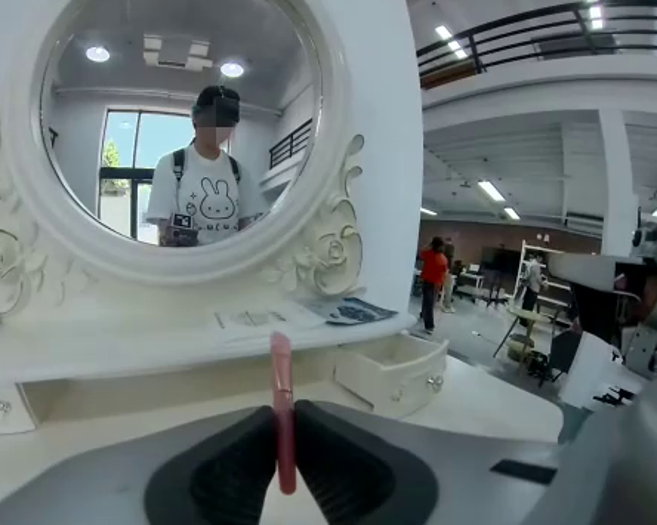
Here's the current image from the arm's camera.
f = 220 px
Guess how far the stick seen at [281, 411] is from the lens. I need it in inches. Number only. 3.5
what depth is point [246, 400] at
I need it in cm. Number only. 23.8
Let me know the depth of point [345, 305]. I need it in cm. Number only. 39.9
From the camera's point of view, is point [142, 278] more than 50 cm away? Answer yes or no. no
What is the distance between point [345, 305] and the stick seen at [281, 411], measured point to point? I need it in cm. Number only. 31.4
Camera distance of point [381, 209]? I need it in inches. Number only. 22.0
